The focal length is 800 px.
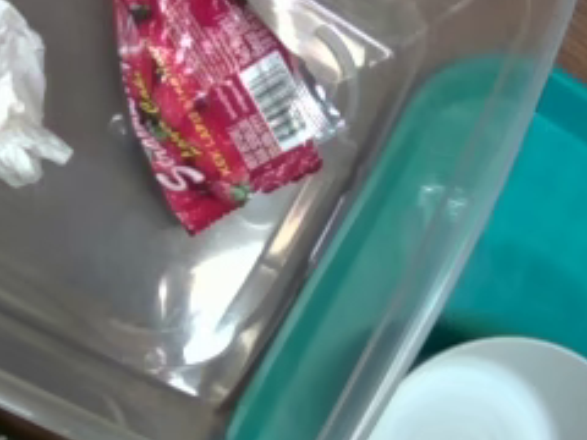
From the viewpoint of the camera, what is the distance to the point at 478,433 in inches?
13.06

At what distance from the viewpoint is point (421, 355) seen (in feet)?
1.084

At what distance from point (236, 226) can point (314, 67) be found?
71mm

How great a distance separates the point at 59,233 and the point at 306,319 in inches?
3.95

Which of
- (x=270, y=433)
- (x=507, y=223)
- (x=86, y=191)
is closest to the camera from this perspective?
(x=270, y=433)

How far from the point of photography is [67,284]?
0.298m

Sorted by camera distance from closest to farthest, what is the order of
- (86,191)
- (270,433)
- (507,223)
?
(270,433)
(86,191)
(507,223)

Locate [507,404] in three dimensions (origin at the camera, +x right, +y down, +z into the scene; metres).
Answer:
(0.088, 0.077, 0.334)

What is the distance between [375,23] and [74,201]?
13.9 cm

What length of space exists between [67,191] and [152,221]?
34 millimetres

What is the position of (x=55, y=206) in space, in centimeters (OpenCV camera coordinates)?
(-9.1, -0.5, 29.7)

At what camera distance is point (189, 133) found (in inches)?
11.14

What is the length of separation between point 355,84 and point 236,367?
0.404 ft

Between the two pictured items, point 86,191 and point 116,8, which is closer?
point 116,8

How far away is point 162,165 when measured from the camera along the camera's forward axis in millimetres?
282

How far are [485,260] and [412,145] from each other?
6.5cm

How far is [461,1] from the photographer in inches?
11.37

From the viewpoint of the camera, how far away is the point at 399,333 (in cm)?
21.8

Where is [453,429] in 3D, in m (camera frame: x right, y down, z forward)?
(0.065, 0.087, 0.329)

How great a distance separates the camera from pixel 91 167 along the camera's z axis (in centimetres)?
30.1

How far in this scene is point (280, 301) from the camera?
317mm

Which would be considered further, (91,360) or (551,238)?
(551,238)

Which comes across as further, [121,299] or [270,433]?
[121,299]
